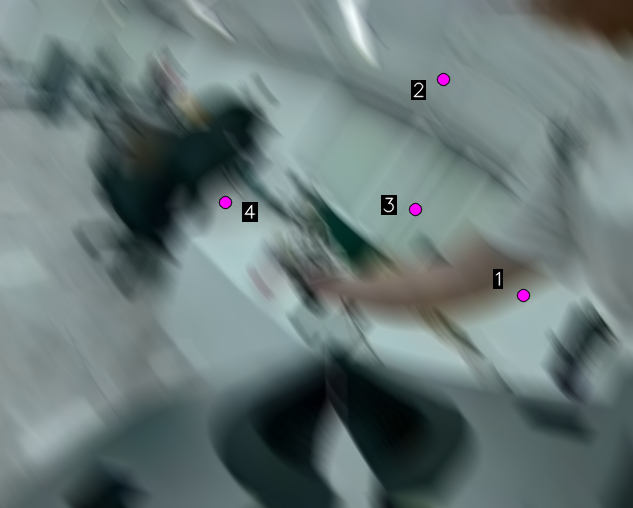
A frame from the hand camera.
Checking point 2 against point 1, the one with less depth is point 2.
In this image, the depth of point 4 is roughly 265 centimetres.
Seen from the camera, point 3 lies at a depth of 317 centimetres.
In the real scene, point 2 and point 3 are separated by 195 centimetres, point to point.
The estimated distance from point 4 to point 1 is 484 centimetres.
